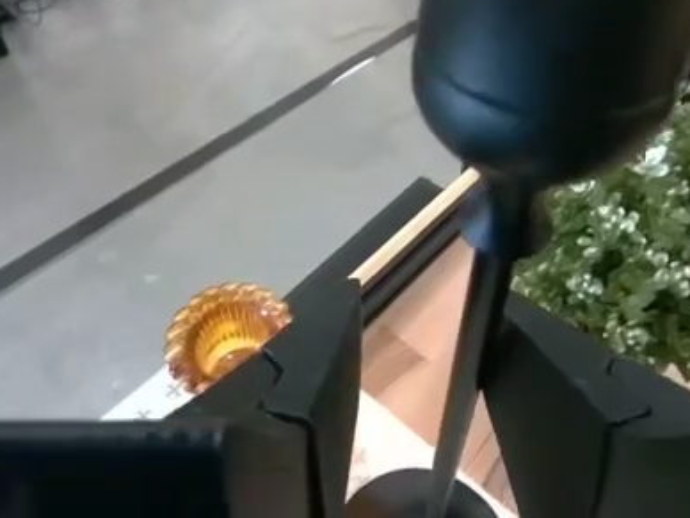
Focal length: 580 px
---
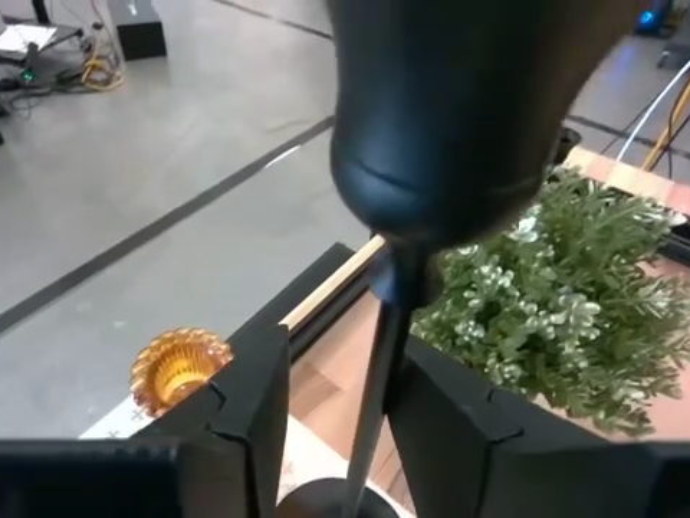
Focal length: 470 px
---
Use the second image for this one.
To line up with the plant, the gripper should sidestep right.
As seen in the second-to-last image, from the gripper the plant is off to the right.
